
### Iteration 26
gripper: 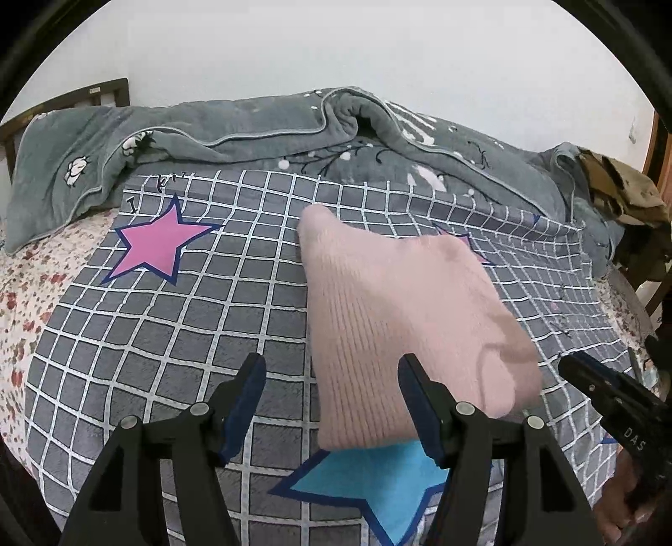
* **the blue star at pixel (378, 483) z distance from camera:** 0.148 meters.
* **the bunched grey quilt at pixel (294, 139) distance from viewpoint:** 0.402 meters.
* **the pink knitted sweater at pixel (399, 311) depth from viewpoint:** 0.194 meters.

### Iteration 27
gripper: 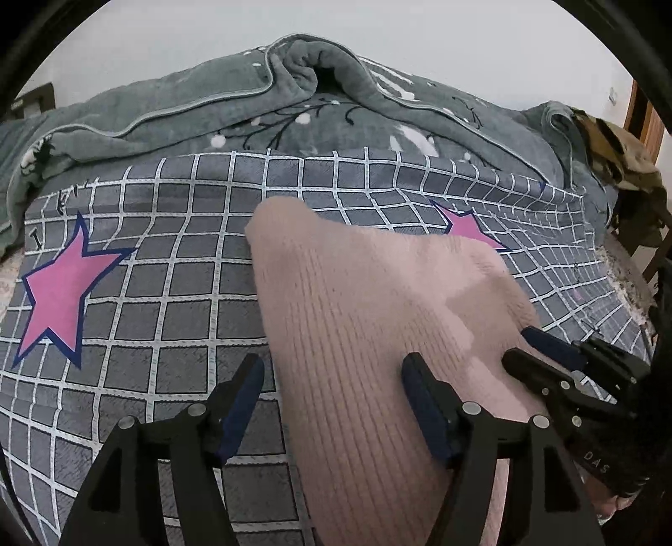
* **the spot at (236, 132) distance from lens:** 0.265 meters.
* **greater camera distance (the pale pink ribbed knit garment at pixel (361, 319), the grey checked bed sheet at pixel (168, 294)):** The grey checked bed sheet.
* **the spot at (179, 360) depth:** 0.142 meters.
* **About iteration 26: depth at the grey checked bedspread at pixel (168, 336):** 0.203 meters.
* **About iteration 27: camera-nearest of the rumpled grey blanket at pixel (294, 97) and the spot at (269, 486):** The spot at (269, 486).
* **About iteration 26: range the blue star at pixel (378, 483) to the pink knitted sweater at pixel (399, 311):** 0.133 meters.
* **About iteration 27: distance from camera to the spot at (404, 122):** 0.312 meters.
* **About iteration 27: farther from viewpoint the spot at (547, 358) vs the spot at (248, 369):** The spot at (547, 358).
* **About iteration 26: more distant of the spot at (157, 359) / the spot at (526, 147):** The spot at (526, 147).
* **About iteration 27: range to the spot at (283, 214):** 0.186 meters.
